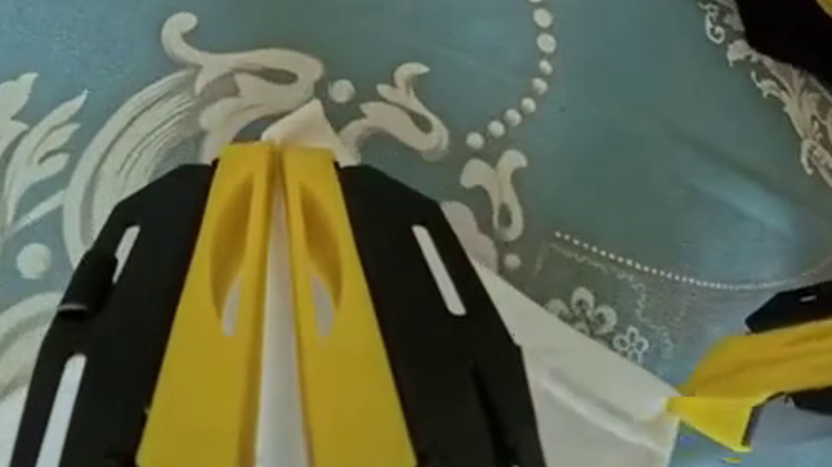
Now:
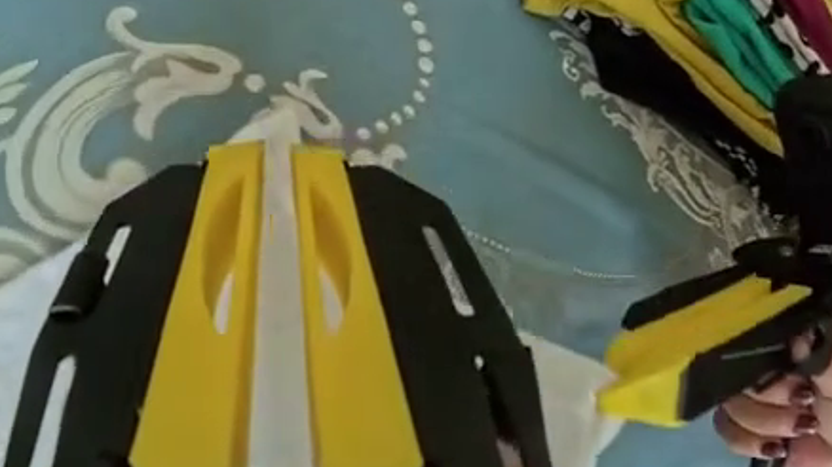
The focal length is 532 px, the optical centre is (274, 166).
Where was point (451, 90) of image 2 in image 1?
[577, 71]
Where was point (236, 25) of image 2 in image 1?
[315, 20]
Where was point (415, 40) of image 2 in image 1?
[531, 12]
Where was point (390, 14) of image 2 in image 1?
out of view
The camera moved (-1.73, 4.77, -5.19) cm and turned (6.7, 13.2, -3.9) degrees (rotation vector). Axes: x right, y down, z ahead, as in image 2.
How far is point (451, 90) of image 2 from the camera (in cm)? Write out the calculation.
Match in image 1: (577, 71)
Lens distortion: too large to triangulate
Estimated depth: about 40.2 cm
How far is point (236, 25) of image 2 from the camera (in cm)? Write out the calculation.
Match in image 1: (315, 20)
Lens distortion: small
Without the rotation = (315, 20) rotated by (-6.7, -13.2, 3.9) degrees = (200, 83)
Shift in y = 83 - 25 = 58 px
Pixels from centre = 83 - 166 = -83 px
Depth = (focal length * move down - pixels from centre * move ahead) / shift = (532 * 4.77 - (-83) * (-5.19)) / 58 = (2537.64 - 430.77) / 58 = 2106.87 / 58 = 36.3 cm
